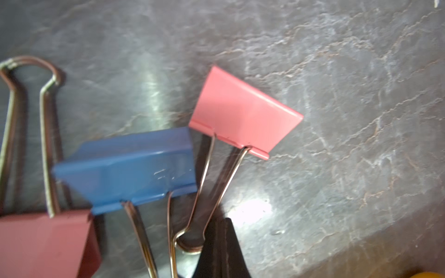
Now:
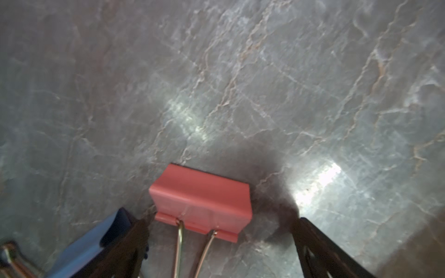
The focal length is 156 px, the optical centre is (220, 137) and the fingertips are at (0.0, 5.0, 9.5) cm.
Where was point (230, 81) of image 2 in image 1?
[301, 63]
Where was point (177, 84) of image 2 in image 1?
[264, 28]
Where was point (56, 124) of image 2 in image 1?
out of view
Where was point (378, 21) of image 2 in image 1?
[388, 103]
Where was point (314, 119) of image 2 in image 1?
[332, 134]
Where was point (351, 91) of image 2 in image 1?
[357, 133]
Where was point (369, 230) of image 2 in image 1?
[318, 237]
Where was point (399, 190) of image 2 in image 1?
[346, 216]
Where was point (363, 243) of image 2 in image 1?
[311, 245]
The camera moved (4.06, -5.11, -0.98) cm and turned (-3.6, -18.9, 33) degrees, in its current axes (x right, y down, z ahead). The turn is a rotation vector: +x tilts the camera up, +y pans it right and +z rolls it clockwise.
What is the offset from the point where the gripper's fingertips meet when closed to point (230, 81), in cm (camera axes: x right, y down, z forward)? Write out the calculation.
Match in image 1: (301, 63)
Lens distortion: small
Without the rotation = (301, 63) rotated by (3.6, 18.9, -33) degrees = (306, -24)
Disparity in y = -24 - 81 = -105 px
Pixels from centre = -24 - 137 = -161 px
Depth = (focal length * move down - pixels from centre * move ahead) / disparity = (156 * (-5.11) - (-161) * (-0.98)) / (-105) = (-797.16 - 157.78) / (-105) = -954.94 / (-105) = 9.1 cm
Right of the camera ~ 0.6 cm
Down from the camera ~ -3.0 cm
From the fingertips = (right, down, depth) - fingertips = (0.6, -3.0, 9.1) - (0.0, 5.0, 9.5) = (0.6, -8.0, -0.4) cm
Between the fingers? no
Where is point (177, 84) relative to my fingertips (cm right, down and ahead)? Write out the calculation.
Match in image 1: (264, 28)
Lens distortion: small
Without the rotation = (264, 28) rotated by (3.6, 18.9, -33) degrees = (243, -20)
Disparity in y = -20 - 84 = -104 px
Pixels from centre = -20 - 137 = -157 px
Depth = (focal length * move down - pixels from centre * move ahead) / disparity = (156 * (-5.11) - (-157) * (-0.98)) / (-104) = (-797.16 - 153.86) / (-104) = -951.02 / (-104) = 9.1 cm
Right of the camera ~ -2.6 cm
Down from the camera ~ -2.9 cm
From the fingertips = (right, down, depth) - fingertips = (-2.6, -2.9, 9.1) - (0.0, 5.0, 9.5) = (-2.6, -7.9, -0.4) cm
Between the fingers? no
